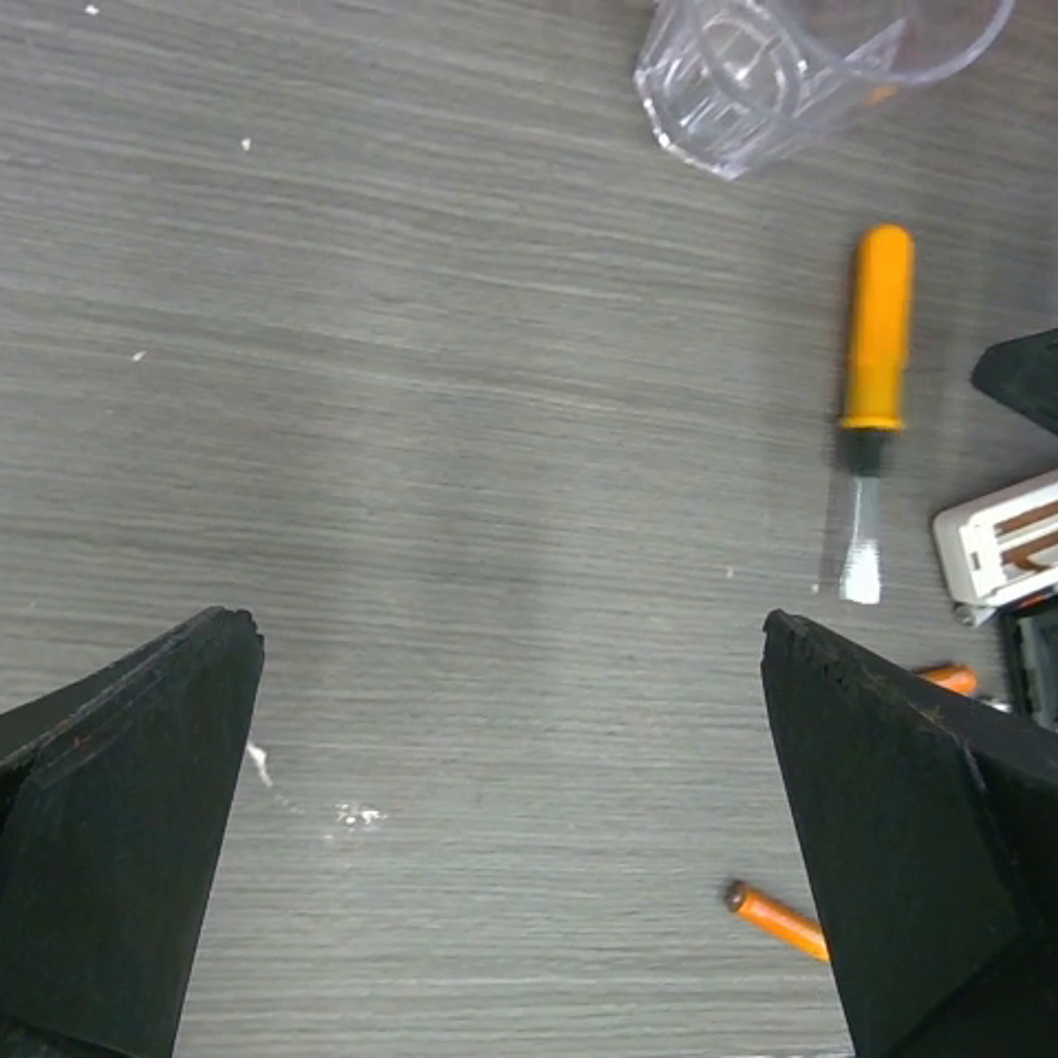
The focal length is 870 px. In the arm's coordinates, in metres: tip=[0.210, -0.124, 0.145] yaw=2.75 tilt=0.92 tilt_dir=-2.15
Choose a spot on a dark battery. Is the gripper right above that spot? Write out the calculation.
Dark battery: at (1048, 638)
Going straight down, the gripper lands at: (412, 600)
Error right in the image ≈ 0.237 m
Error up in the image ≈ -0.016 m
Image right, in the arm's axes = (cos(yaw), sin(yaw)) = (cos(2.75), sin(2.75)) = (-0.924, 0.382)
Image up, in the arm's axes = (-sin(yaw), cos(yaw)) = (-0.382, -0.924)
Move = error right × image right + error up × image up = 0.237 × (-0.924, 0.382) + (-0.016) × (-0.382, -0.924) = (-0.213, 0.105) m
Target = tip + move = (0.210, -0.124) + (-0.213, 0.105) = (-0.003, -0.019) m
Distance to move = √((-0.213)² + 0.105²) = 0.237 m
Lined up (within 0.02 m)? 0.237 ≥ 0.02, so no
